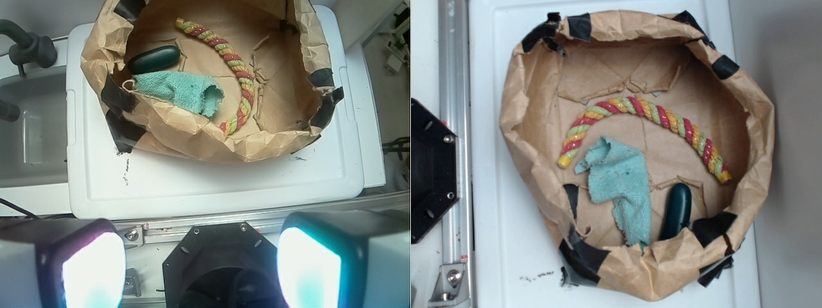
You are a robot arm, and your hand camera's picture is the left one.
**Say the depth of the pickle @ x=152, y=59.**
28.9 cm

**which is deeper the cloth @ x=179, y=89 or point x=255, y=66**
Point x=255, y=66

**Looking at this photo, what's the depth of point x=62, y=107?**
30.8 cm

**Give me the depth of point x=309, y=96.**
27.1 cm

